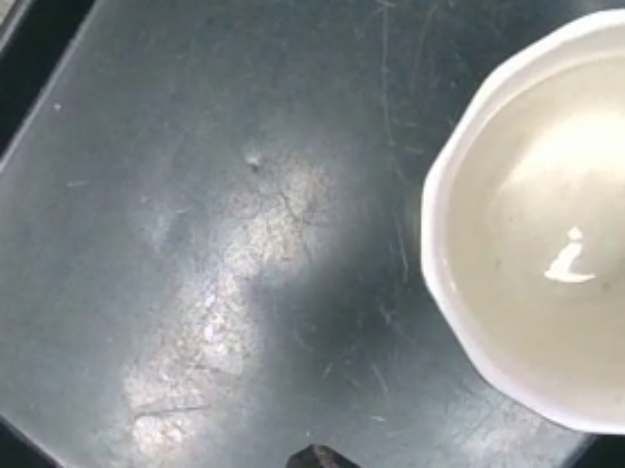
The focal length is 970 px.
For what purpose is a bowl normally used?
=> Holding food or liquids.
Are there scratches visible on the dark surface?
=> Yes, the dark surface bears several visible scratches.
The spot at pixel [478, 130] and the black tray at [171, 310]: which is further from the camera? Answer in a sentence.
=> The black tray at [171, 310] is further.
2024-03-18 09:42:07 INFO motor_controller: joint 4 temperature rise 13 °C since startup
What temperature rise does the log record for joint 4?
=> The log records a temperature rise of 13 °C for joint 4.
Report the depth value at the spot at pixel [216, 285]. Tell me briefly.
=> Somewhere near 0.332 m.
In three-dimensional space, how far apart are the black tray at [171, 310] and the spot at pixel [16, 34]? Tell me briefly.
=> About 0.106 m, straight-line.
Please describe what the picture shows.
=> The picture shows a white bowl-like container, partly cut off at the right edge, on a scuffed dark grey surface with bright reflections, with a small dark tip visible at the bottom edge.
